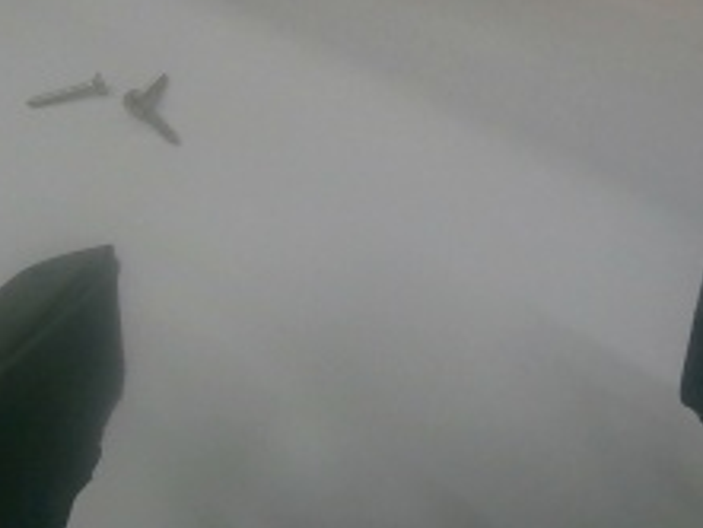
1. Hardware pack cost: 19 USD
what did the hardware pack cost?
It cost 19 USD.
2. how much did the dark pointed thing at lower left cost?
Can't tell its cost from the photo.
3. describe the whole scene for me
The view is a hazy, dim shot of a mostly bare light grey surface with soft shadows across it. A small group of screws sits near the top left. A dark pointed shape, probably a gripper finger, comes in at the lower left, and a sliver of another dark shape shows at the right edge.
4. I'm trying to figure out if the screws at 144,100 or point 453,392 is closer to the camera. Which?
point 453,392
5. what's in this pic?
A few small metal screws lie on a plain pale grey surface, with dark gripper-like shapes at the left and right edges.
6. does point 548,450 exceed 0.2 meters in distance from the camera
No.
